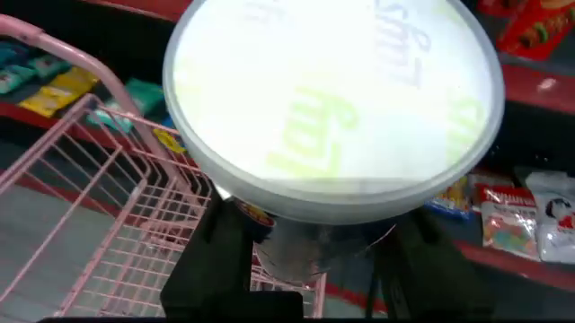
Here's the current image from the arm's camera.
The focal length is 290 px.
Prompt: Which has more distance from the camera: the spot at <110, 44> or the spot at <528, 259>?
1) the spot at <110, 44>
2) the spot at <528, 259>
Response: 1

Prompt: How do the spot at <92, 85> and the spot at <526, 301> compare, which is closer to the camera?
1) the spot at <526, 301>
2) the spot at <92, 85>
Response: 2

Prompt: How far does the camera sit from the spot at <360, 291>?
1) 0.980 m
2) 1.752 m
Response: 1

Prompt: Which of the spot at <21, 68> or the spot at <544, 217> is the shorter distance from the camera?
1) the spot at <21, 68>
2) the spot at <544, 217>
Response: 2

